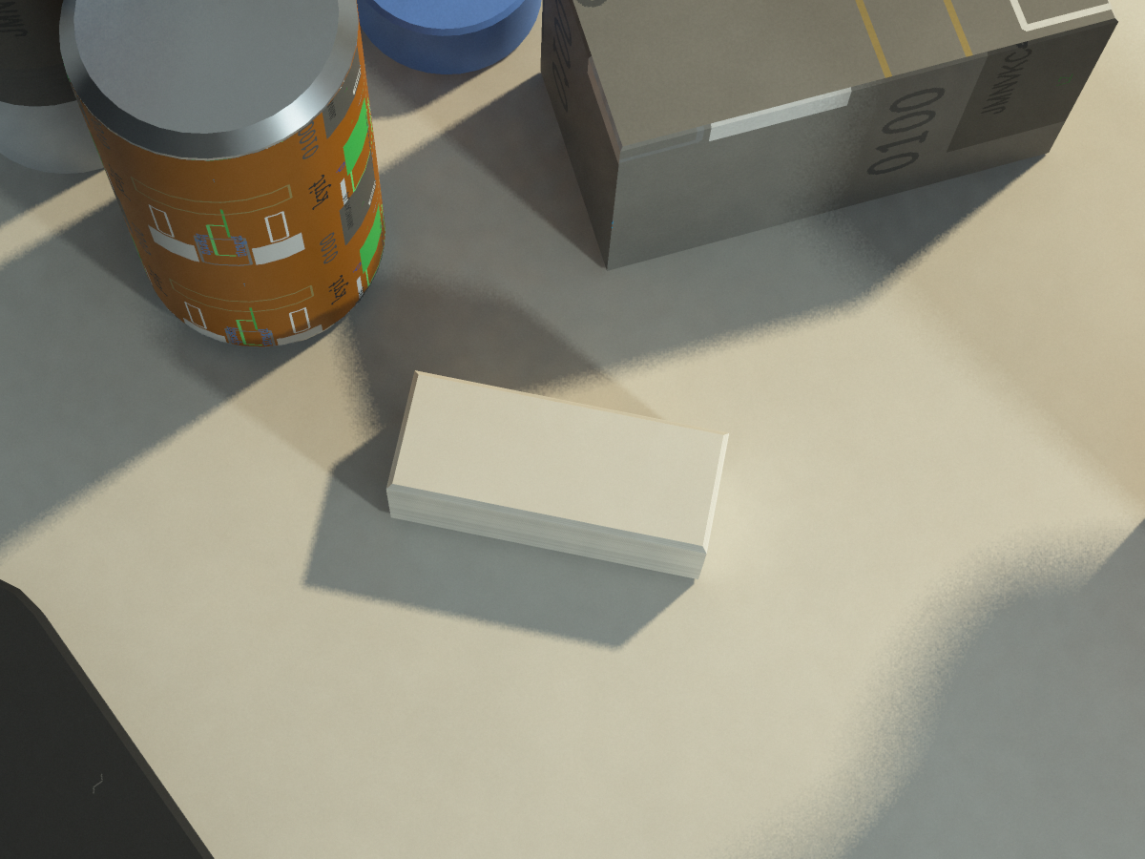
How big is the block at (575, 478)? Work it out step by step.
Actual size ≈ 8.1 cm
Endpoints: (397, 442), (714, 506)
Size in the image = √((714 - 397)² + (506 - 442)²) = 323 px
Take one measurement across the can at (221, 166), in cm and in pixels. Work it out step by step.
Actual size ≈ 6.4 cm
Endpoints: (108, 181), (374, 147)
Size in the image = √((374 - 108)² + (181 - 147)²) = 268 px
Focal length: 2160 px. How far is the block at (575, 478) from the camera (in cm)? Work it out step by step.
Depth = focal length × actual size / size in the image = 2160 × 8.1 / 323 = 54.2 cm
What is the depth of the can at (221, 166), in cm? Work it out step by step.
Depth = focal length × actual size / size in the image = 2160 × 6.4 / 268 = 51.6 cm
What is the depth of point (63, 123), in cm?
56.8
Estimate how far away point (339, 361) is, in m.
0.581
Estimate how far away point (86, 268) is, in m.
0.587
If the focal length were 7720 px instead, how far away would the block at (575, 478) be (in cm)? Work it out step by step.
Depth = focal length × actual size / size in the image = 7720 × 8.1 / 323 = 193.6 cm
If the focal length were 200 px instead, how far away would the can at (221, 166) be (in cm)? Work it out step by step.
Depth = focal length × actual size / size in the image = 200 × 6.4 / 268 = 4.8 cm
